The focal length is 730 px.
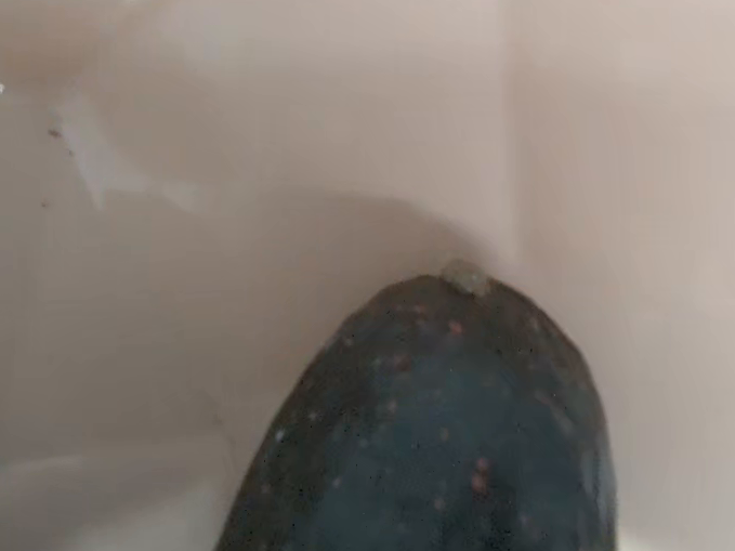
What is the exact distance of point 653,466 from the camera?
0.354 feet

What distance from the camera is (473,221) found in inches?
3.94

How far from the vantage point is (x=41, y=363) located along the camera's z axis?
0.11 meters

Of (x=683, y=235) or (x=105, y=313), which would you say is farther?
(x=105, y=313)

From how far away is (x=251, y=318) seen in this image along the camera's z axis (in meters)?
0.11

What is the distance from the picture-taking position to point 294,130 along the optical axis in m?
0.10

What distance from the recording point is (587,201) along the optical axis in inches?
3.66

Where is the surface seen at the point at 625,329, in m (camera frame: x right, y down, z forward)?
(0.037, 0.007, 0.102)

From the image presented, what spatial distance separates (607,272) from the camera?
3.88 inches

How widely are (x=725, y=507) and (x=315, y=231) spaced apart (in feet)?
0.23

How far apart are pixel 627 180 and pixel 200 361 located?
68 millimetres

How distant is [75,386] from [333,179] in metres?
0.05

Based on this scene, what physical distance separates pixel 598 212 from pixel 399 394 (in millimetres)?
36

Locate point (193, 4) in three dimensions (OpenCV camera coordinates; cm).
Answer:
(-2.0, -2.9, 8.5)

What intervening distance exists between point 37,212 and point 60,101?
1.6 cm

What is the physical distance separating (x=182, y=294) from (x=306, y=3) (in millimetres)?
46

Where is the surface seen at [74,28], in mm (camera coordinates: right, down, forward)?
(-34, -27, 87)

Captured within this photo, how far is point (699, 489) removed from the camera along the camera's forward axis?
0.346ft

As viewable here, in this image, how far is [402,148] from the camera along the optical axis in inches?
3.72
